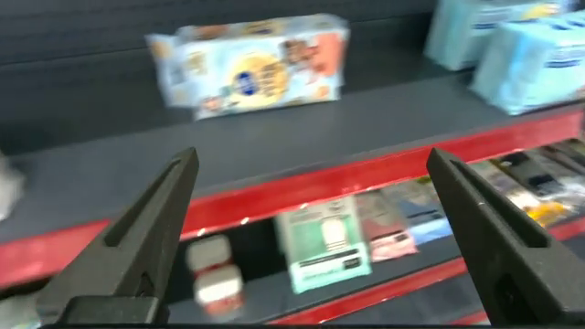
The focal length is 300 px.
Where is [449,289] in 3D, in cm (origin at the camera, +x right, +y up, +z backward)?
(56.7, -43.0, -107.5)

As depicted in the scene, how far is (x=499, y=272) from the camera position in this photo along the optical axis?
0.09 metres

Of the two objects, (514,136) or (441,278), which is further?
(441,278)

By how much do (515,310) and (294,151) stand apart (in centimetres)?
30.1

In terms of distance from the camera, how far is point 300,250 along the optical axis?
2.189ft

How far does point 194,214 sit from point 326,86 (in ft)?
0.83

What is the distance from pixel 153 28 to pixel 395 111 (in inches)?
16.43

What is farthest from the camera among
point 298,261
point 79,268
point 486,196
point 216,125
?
point 298,261

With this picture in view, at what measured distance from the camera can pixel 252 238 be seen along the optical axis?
763mm

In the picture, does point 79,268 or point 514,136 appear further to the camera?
point 514,136

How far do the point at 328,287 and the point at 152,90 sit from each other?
1.749 ft

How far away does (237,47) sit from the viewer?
0.37 meters

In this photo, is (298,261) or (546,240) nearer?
(546,240)

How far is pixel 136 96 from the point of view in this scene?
19.12 inches

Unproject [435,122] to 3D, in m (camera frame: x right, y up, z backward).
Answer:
(0.197, 0.064, -0.409)

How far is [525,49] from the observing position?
38.7cm

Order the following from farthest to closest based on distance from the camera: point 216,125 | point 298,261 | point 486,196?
point 298,261
point 216,125
point 486,196

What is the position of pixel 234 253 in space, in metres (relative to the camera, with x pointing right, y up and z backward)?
(-0.139, -0.204, -0.729)

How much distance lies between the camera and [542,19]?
16.36 inches

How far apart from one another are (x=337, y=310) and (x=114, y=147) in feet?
1.79

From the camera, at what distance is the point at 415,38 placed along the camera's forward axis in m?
0.63

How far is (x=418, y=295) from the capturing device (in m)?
1.06
